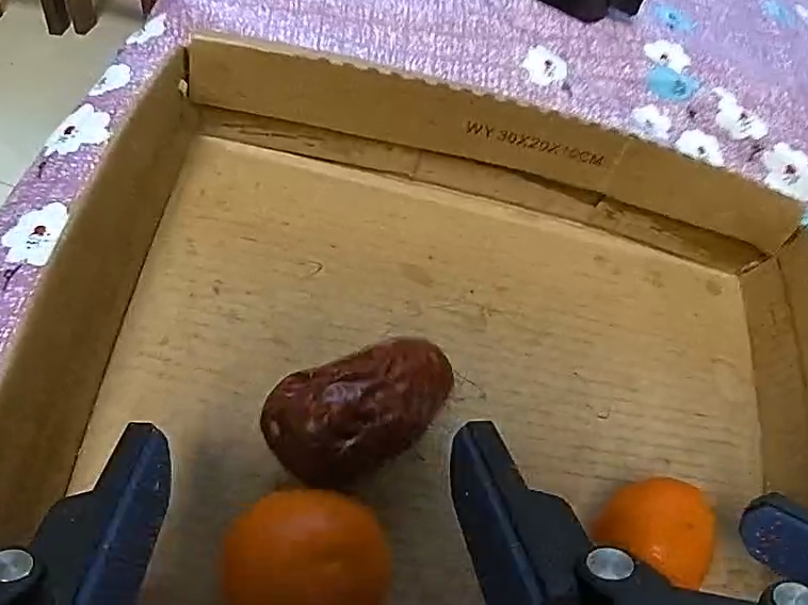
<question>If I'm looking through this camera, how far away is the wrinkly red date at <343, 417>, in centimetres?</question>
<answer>Depth: 13 centimetres.</answer>
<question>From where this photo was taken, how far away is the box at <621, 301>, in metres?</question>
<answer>Roughly 0.18 metres from the viewpoint.</answer>
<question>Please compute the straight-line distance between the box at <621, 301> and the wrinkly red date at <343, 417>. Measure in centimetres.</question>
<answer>Best guess: 10 centimetres.</answer>
